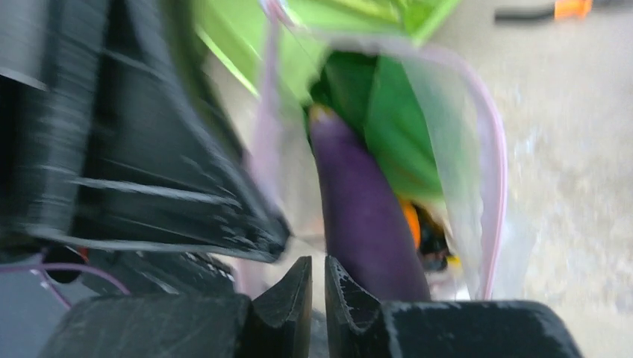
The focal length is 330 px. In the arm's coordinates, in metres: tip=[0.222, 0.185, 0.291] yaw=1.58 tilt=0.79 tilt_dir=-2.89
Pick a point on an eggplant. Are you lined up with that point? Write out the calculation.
Eggplant: at (370, 244)
Going straight down, the gripper lands at: (368, 216)
Error right in the picture ~ 0.023 m
Error up in the picture ~ 0.008 m (measured parallel to the ground, though from here the point appears below the landing spot)
Picture right, in the arm's axes = (cos(yaw), sin(yaw)) = (cos(1.58), sin(1.58)) = (-0.009, 1.000)
Picture up, in the arm's axes = (-sin(yaw), cos(yaw)) = (-1.000, -0.009)
Move = error right * picture right + error up * picture up = 0.023 * (-0.009, 1.000) + 0.008 * (-1.000, -0.009) = (-0.008, 0.023) m
Goal = tip + move = (0.222, 0.185) + (-0.008, 0.023) = (0.214, 0.208) m
Distance to move = sqrt((-0.008)**2 + 0.023**2) = 0.024 m
Lined up (within 0.02 m)? 0.024 >= 0.02, so no
